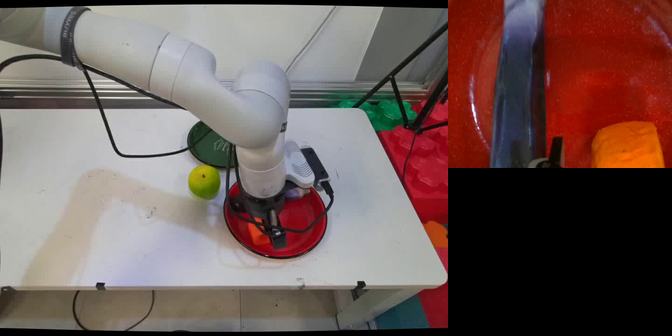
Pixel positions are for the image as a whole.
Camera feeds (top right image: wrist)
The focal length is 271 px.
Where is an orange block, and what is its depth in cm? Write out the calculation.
Position in the image: (628, 154)
Endpoints: (591, 157), (662, 152)
Span in pixels = sqrt((662 - 591)^2 + (157 - 152)^2) = 71 px
Real span ≈ 4.7 cm
Distance from the camera = focal length * real span / span in pixels = 271 * 4.7 / 71 = 17.9 cm
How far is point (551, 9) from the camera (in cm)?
22.6
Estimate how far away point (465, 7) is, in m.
0.21
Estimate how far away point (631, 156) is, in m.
0.18
